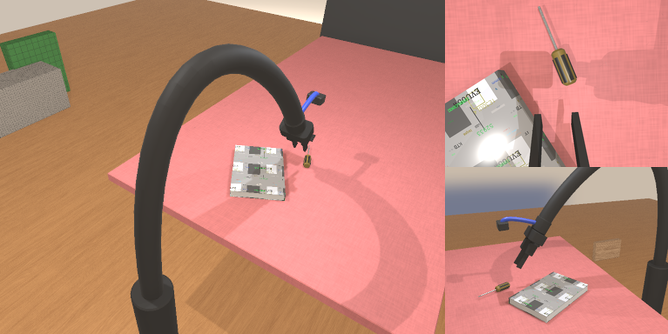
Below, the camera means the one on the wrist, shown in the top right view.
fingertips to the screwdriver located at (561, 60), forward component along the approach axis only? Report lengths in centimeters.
8.9

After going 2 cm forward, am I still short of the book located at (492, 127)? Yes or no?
Yes

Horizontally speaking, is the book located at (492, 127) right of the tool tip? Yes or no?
No

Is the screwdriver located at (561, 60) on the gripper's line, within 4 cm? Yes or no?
Yes

